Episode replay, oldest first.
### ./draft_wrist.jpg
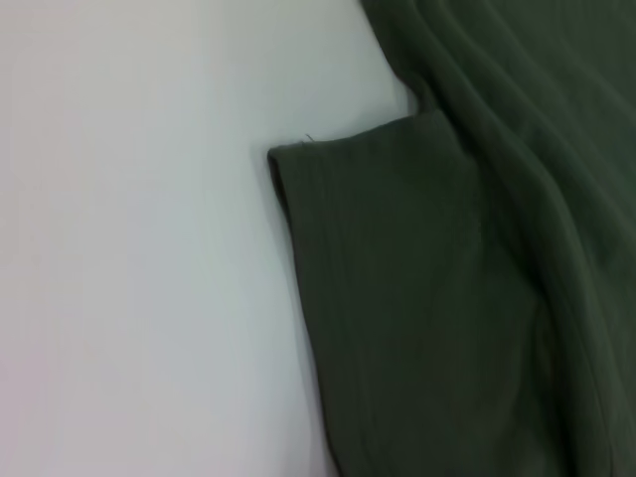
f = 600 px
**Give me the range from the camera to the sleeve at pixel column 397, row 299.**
8.8 in.

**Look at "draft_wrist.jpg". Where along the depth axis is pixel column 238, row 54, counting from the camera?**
8.7 in.

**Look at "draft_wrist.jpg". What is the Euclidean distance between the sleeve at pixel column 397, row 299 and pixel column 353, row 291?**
0.8 in.

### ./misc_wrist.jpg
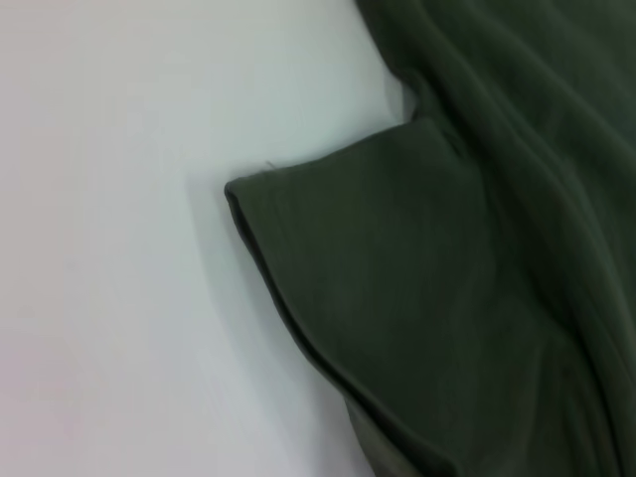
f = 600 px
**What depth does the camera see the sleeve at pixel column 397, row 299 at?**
8.1 in.

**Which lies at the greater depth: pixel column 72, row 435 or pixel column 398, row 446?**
Pixel column 398, row 446.

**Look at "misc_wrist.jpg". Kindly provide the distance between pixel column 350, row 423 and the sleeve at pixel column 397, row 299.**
1.7 in.

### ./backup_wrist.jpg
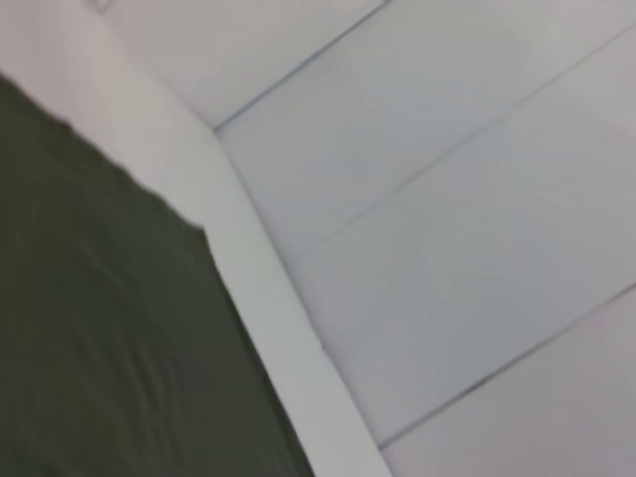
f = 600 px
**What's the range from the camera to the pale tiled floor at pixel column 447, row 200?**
44.9 in.

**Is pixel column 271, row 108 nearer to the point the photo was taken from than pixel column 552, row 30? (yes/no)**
No.

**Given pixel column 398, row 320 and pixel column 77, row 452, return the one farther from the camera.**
Pixel column 398, row 320.

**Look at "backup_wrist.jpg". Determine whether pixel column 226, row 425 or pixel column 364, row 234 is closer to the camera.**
Pixel column 226, row 425.

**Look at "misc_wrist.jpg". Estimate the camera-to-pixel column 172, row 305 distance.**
7.1 in.

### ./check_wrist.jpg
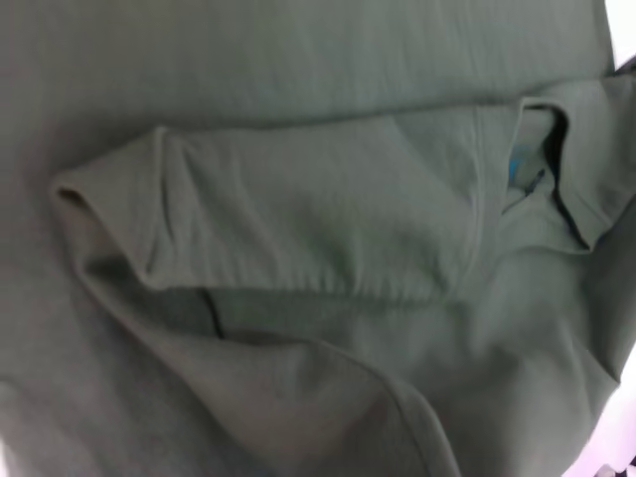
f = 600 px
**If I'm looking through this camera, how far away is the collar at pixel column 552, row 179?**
15.5 in.

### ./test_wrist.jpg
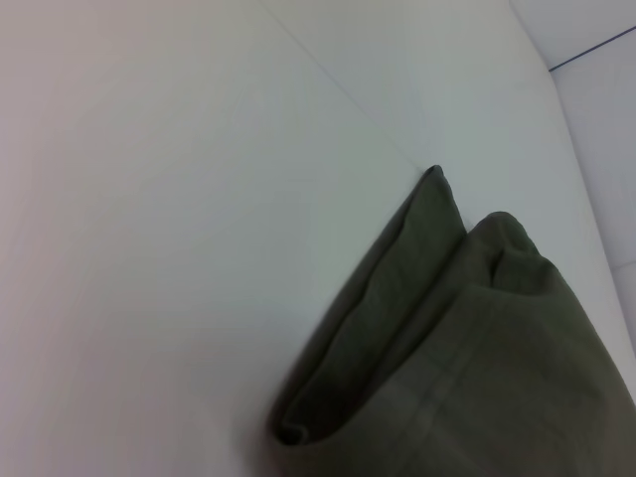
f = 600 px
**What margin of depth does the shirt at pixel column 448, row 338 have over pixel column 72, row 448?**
4.8 in.

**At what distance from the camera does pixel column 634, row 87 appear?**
37.6 in.

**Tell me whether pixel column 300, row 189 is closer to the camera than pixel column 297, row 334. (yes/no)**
No.

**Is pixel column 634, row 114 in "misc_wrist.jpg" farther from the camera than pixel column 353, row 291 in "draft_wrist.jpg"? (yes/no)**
Yes.

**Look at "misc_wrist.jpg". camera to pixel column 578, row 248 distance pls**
8.4 in.

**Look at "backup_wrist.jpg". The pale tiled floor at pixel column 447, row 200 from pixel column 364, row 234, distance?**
6.7 in.

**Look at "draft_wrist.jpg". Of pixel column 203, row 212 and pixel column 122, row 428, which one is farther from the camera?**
Pixel column 203, row 212.

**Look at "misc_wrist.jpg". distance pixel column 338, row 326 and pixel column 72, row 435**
3.3 in.

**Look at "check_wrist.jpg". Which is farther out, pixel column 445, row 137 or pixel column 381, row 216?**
Pixel column 445, row 137.

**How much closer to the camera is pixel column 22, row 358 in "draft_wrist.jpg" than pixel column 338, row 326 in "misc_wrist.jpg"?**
1.4 in.

